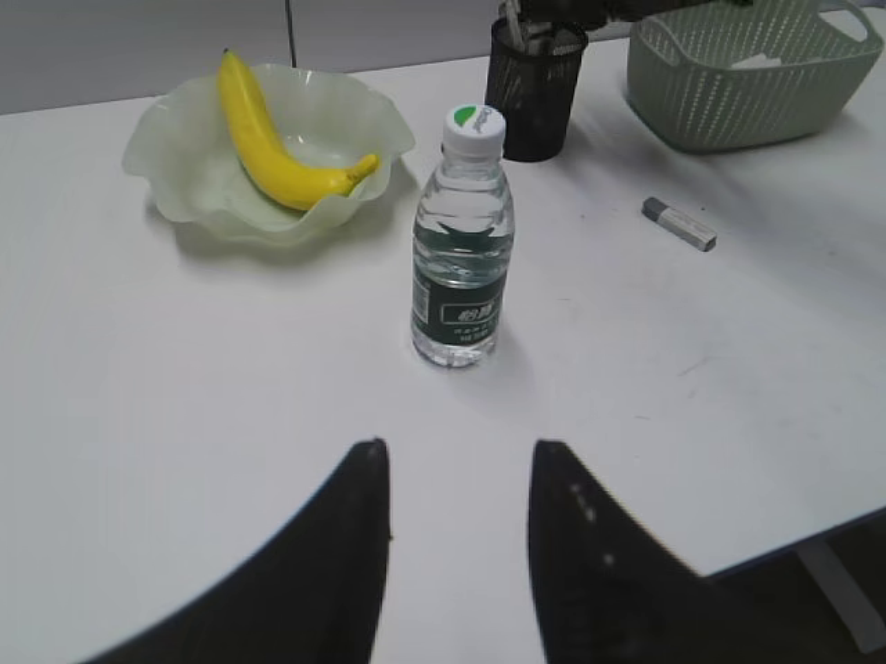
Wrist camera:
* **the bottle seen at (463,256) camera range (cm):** 37.8
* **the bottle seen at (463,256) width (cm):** 5.7
